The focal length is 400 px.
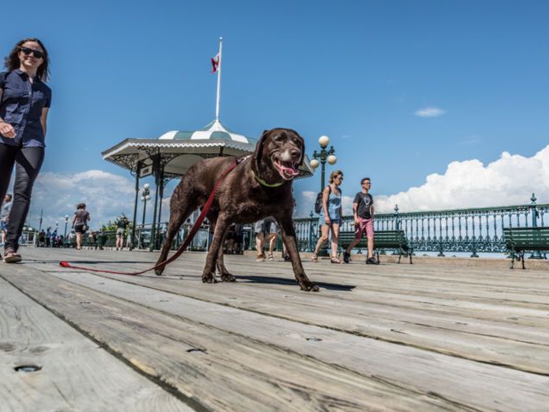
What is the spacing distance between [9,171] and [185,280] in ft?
9.24

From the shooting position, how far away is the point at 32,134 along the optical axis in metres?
4.28

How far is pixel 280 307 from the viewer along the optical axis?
5.13 ft

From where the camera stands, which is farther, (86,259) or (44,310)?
(86,259)

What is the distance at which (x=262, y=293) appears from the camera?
2.14 meters

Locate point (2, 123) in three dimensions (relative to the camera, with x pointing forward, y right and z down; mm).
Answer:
(3851, -2667, -807)

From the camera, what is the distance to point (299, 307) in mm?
1594

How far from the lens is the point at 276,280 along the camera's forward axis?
10.6ft

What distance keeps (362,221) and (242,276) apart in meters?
5.53

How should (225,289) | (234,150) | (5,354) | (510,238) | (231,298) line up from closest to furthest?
(5,354)
(231,298)
(225,289)
(510,238)
(234,150)

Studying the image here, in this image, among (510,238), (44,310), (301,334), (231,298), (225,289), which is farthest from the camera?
(510,238)

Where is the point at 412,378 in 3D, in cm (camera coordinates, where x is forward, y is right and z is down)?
(70, 24, 30)

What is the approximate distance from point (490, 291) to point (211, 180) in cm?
223

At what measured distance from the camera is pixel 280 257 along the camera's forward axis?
43.5ft

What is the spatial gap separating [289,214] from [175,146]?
44.9 ft

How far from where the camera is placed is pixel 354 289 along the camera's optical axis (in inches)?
104

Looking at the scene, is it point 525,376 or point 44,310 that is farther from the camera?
point 44,310

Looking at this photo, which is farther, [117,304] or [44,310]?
[117,304]

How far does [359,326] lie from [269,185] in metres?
1.50

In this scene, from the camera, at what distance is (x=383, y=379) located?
68 cm

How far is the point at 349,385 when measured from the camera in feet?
2.11

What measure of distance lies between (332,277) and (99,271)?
2.05 m

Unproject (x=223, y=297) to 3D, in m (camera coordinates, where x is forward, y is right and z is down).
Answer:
(1.85, -0.24, 0.43)
